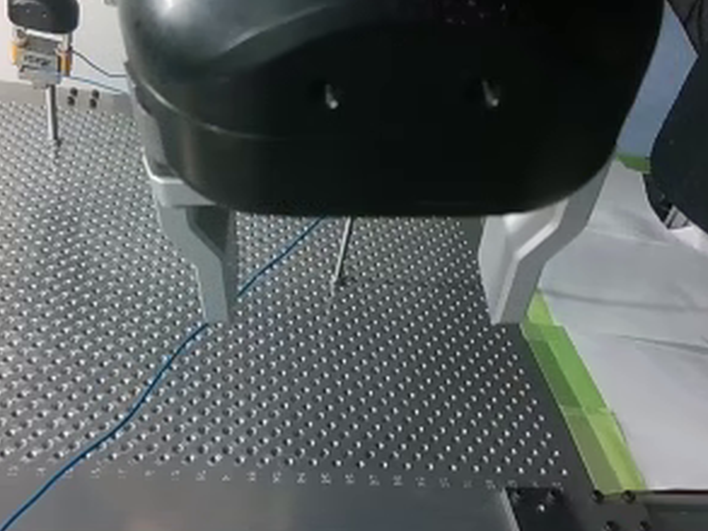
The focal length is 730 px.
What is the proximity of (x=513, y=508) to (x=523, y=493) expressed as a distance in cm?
1.9

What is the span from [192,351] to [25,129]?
1.483 ft

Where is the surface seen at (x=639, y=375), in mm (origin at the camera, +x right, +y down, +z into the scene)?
(292, 113, 776)

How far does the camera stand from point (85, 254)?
75.2cm

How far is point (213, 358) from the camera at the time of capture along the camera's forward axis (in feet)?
2.20

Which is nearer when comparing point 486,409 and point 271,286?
point 486,409

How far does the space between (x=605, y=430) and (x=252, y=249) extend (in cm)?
40.3

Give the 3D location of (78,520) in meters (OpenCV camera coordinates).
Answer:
(-0.197, 0.183, 0.513)

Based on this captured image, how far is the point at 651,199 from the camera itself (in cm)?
115.6

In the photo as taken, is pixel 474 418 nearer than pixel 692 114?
Yes

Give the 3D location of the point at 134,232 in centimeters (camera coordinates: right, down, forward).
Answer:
(-24.3, -3.6, 79.9)

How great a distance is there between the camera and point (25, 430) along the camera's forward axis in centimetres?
56.4

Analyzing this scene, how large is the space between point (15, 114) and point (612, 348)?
0.79m

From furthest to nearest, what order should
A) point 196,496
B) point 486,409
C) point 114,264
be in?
point 114,264 > point 486,409 > point 196,496

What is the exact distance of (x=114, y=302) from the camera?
0.70m

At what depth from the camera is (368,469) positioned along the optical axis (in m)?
0.60

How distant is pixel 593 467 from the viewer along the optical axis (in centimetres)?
65.5

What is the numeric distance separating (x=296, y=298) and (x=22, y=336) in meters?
0.27

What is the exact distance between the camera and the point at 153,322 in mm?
691

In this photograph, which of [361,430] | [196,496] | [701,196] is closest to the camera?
[196,496]

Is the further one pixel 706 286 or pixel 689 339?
pixel 706 286

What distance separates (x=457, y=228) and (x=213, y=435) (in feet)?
1.50

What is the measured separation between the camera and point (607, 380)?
75.8 cm
